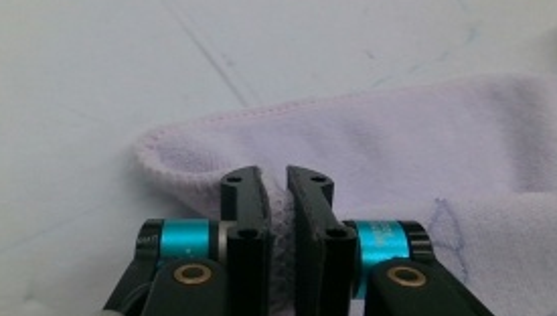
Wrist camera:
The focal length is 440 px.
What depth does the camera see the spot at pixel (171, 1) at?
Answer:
0.161 m
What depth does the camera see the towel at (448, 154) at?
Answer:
0.149 m
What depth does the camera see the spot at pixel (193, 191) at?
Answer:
0.096 m
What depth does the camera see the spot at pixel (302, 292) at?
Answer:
0.085 m
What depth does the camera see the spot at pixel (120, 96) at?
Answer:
0.129 m
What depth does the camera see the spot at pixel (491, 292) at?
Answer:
0.116 m
